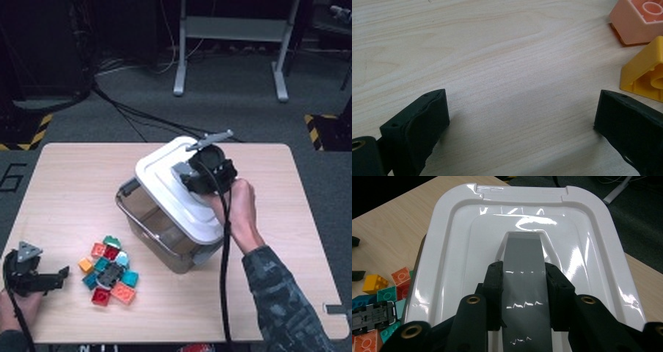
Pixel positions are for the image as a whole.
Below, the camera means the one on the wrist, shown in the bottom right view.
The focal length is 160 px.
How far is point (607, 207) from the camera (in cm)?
146.2
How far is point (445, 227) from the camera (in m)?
0.15
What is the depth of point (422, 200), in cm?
44.6
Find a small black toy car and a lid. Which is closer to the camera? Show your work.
Small black toy car: pixel (372, 314), depth ≈ 25.6 cm
Lid: pixel (462, 231), depth ≈ 15.7 cm
Comparison: 15.7 < 25.6
Closer: lid
